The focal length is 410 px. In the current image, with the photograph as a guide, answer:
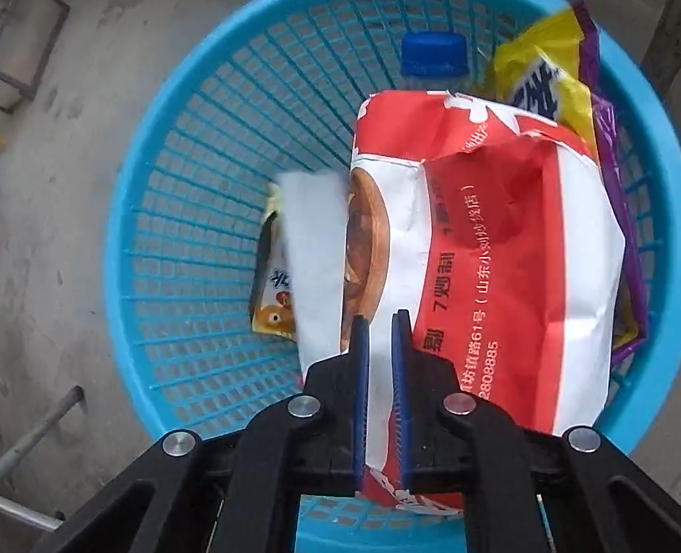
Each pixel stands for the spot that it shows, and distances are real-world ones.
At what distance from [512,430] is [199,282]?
188 mm

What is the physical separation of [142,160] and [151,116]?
22 mm

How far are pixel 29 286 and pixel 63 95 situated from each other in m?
0.399

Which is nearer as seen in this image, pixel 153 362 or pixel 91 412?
pixel 153 362

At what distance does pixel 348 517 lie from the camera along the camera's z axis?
14.5 centimetres

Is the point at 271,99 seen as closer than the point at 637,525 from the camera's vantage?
No

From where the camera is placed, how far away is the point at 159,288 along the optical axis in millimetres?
198

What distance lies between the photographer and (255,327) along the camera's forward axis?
0.781 ft

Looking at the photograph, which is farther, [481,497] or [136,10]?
[136,10]

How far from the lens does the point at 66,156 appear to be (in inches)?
23.60

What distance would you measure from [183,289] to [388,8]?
6.99 inches

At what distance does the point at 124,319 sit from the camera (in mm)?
176

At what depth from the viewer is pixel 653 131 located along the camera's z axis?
0.097m

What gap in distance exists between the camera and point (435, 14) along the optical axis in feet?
0.517

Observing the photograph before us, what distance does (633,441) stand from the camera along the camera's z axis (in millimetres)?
94

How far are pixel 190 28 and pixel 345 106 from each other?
1.452 ft

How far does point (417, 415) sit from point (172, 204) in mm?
177

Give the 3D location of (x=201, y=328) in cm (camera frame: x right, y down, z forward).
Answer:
(-7.6, 2.9, 21.2)

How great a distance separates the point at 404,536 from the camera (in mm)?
128

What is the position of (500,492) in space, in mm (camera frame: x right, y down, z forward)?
(24, 36, 56)

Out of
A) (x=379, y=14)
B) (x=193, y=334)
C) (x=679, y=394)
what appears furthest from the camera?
(x=679, y=394)

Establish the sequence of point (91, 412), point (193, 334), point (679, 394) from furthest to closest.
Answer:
point (91, 412) > point (679, 394) > point (193, 334)

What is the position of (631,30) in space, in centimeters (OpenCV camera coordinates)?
(27.9, -23.1, 26.3)
